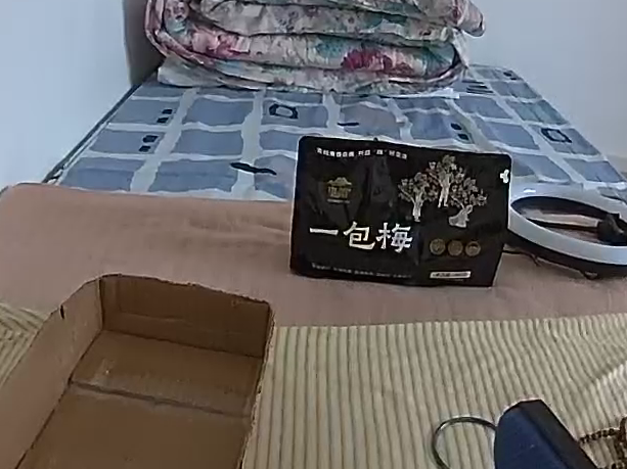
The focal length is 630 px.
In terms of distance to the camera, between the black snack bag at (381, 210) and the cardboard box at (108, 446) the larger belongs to the black snack bag.
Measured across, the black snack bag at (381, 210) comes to 0.147 metres.
